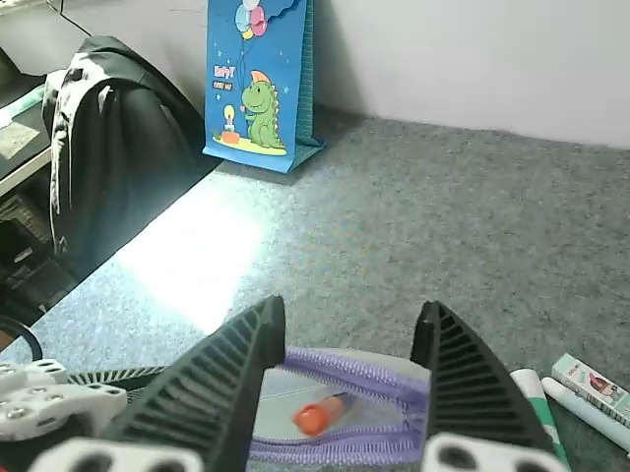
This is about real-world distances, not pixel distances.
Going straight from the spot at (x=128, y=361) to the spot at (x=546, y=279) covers 42.7 cm.
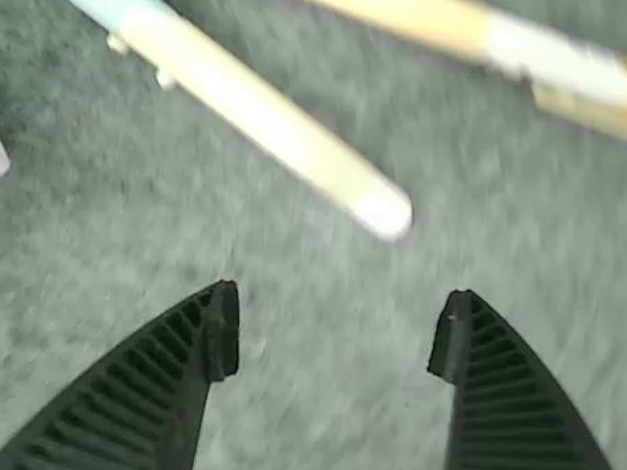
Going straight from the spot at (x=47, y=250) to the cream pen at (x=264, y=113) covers 7.3 cm.
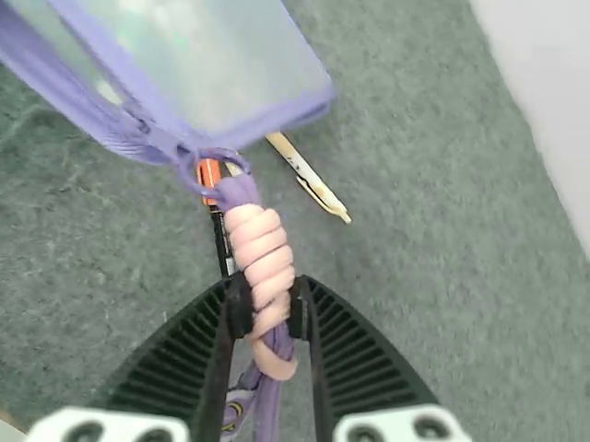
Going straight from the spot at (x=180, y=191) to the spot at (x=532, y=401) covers 42.6 cm.
